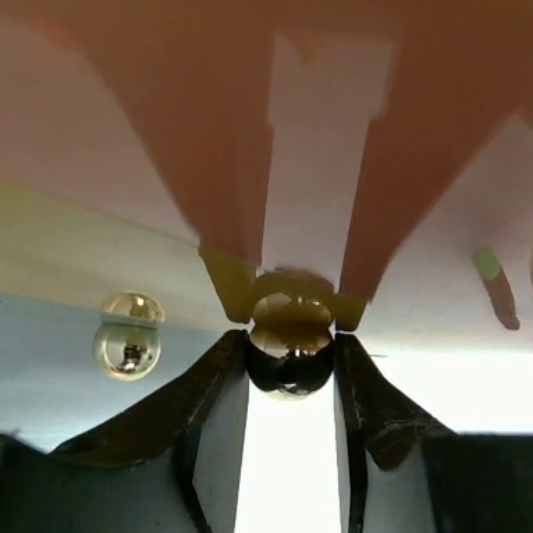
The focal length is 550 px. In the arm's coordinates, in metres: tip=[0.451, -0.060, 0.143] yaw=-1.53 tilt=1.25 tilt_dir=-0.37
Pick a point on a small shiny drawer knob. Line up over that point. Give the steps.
Small shiny drawer knob: at (290, 348)
Where the gripper would land: (291, 345)
Offset right in the picture ≈ -0.015 m
Offset up in the picture ≈ -0.002 m
Picture right, in the arm's axes = (cos(yaw), sin(yaw)) = (cos(-1.53), sin(-1.53)) = (0.041, -0.999)
Picture up, in the arm's axes = (-sin(yaw), cos(yaw)) = (0.999, 0.041)
Move = offset right × picture right + offset up × picture up = -0.015 × (0.041, -0.999) + (-0.002) × (0.999, 0.041) = (-0.003, 0.015) m
Goal = tip + move = (0.451, -0.060) + (-0.003, 0.015) = (0.448, -0.045) m
Length of the move = √((-0.003)² + 0.015²) = 0.015 m
Already lined up (within 0.02 m)? 0.015 < 0.02, so yes
